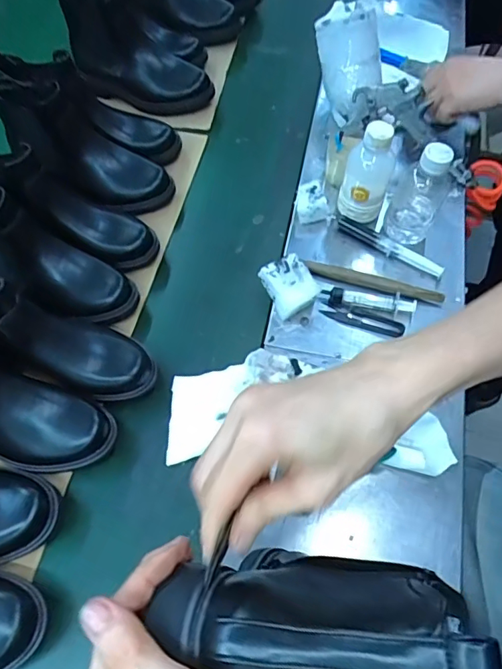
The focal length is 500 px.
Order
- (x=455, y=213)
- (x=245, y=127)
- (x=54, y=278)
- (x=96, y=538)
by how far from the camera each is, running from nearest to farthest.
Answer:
(x=96, y=538)
(x=54, y=278)
(x=455, y=213)
(x=245, y=127)

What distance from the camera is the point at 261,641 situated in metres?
0.23

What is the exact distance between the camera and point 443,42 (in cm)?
78.3

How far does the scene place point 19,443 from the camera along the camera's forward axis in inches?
20.85

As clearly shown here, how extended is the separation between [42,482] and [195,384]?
0.627ft

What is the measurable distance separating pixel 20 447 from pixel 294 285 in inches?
13.78

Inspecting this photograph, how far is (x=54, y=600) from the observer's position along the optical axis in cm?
50.6

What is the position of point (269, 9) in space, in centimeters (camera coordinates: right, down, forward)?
(3.6, -63.6, 97.4)

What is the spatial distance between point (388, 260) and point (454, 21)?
608 mm

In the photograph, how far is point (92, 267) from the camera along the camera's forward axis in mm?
635

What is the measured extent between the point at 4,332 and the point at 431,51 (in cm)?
76.8

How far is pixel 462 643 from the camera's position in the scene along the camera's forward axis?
0.21 meters

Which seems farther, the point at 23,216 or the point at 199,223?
the point at 199,223

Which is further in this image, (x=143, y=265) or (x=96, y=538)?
(x=143, y=265)

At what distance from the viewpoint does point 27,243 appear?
599mm

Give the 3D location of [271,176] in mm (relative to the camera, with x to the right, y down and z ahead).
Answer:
(30, -235, 740)

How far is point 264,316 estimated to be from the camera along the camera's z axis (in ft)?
2.03

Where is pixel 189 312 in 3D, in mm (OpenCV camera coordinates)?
(-83, -30, 674)

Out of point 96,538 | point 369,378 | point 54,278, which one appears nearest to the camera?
point 369,378

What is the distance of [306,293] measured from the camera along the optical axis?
1.933ft

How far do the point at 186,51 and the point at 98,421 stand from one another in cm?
65.9

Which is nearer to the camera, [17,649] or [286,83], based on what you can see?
[17,649]

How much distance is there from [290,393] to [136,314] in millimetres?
437
